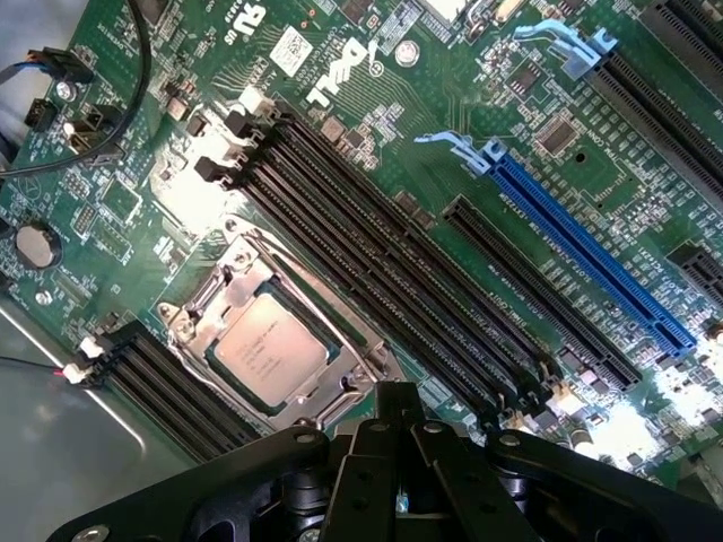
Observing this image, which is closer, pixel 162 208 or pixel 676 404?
pixel 676 404

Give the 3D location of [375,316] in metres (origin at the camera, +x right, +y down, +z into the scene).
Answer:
(0.006, 0.016, 0.175)

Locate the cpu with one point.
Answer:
(272,353)

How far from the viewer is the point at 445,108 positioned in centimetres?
15.2

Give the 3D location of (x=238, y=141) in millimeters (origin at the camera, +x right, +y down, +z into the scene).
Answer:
(-45, -50, 163)

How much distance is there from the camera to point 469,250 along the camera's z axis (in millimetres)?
164

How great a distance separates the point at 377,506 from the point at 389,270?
10.5cm

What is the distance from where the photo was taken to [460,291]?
0.166 meters

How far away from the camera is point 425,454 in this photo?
9.7 centimetres

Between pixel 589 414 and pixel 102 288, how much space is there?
0.222 meters

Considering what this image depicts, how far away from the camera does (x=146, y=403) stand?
0.220 meters

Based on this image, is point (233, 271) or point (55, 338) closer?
point (233, 271)

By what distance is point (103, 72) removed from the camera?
178mm

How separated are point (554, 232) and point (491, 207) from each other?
0.077 ft

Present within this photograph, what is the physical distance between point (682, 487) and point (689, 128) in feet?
0.445

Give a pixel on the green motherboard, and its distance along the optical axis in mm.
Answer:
[542,216], 144 mm

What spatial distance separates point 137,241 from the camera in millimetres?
198

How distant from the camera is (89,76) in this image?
178mm

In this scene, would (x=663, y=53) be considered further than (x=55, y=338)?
No
